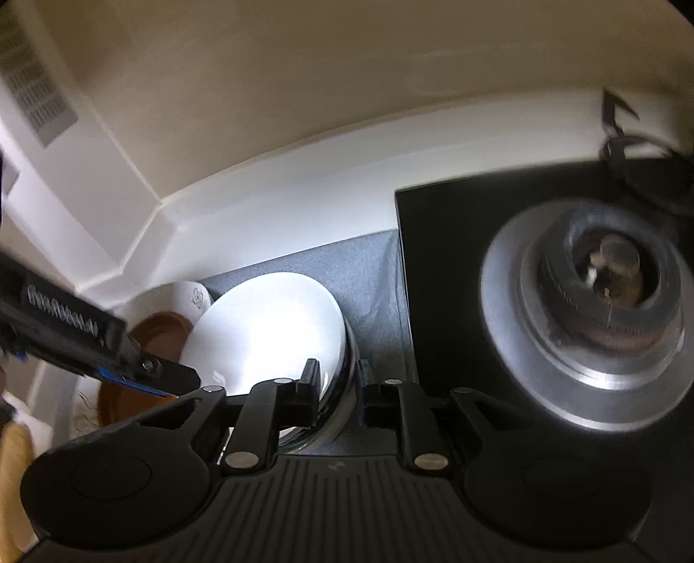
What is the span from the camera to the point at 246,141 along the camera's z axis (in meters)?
0.374

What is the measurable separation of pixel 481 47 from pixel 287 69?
0.224m

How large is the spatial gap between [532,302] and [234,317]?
194 millimetres

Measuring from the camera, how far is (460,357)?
198mm

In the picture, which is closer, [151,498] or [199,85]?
[151,498]

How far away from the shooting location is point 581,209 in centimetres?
18.5

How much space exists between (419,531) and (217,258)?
1.237 feet

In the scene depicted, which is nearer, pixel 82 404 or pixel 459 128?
pixel 82 404

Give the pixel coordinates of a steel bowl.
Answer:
[343,403]

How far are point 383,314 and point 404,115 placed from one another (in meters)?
0.251

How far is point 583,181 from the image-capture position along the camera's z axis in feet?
0.807

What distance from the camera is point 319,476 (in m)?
0.053

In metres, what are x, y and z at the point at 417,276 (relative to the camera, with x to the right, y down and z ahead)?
(0.058, -0.012, 0.251)

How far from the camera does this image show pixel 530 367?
0.172 meters

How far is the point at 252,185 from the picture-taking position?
0.412 metres

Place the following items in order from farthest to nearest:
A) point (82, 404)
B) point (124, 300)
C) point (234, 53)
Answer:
1. point (124, 300)
2. point (234, 53)
3. point (82, 404)

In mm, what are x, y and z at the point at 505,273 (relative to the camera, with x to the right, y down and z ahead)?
(122, -13, 219)

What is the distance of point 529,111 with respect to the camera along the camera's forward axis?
0.300 meters
